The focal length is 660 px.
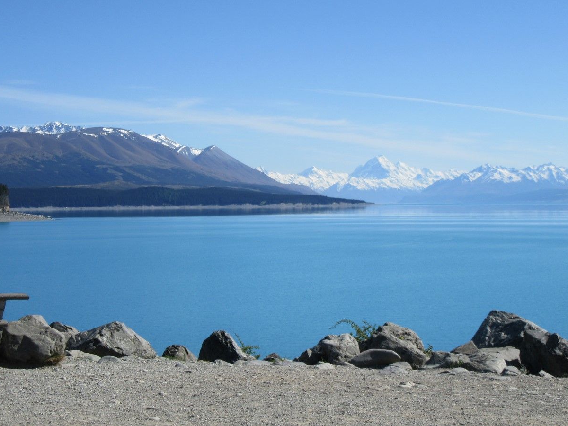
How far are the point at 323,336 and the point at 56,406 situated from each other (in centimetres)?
1291

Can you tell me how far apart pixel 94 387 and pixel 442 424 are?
12.7 feet

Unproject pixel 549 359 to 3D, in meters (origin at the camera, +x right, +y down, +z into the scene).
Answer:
(3.73, 2.07, 9.09)

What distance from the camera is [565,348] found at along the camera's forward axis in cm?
904

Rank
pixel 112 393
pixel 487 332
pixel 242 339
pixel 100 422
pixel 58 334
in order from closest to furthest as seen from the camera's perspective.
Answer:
1. pixel 100 422
2. pixel 112 393
3. pixel 58 334
4. pixel 487 332
5. pixel 242 339

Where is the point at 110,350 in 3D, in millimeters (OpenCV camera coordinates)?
(-2662, 2108, 10254)

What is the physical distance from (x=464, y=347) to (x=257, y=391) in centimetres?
511

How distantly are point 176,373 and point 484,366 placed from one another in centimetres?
411

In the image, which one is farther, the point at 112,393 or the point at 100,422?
the point at 112,393

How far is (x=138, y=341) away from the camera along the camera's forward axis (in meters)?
10.7

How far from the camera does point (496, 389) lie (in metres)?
7.45

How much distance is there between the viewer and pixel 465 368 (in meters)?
8.86

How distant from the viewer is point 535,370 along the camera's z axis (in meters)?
9.35

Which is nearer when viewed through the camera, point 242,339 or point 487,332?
point 487,332

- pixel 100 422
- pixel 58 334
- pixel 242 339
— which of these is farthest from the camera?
pixel 242 339

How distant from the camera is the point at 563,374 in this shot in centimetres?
893

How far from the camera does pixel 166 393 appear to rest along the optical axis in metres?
7.28

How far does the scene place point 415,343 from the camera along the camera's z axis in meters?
12.0

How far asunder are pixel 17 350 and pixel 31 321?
63cm

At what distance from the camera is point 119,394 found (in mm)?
7149

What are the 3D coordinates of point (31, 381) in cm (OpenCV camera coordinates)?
(-289, 193, 768)

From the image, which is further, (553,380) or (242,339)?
(242,339)

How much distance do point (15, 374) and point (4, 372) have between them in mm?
209
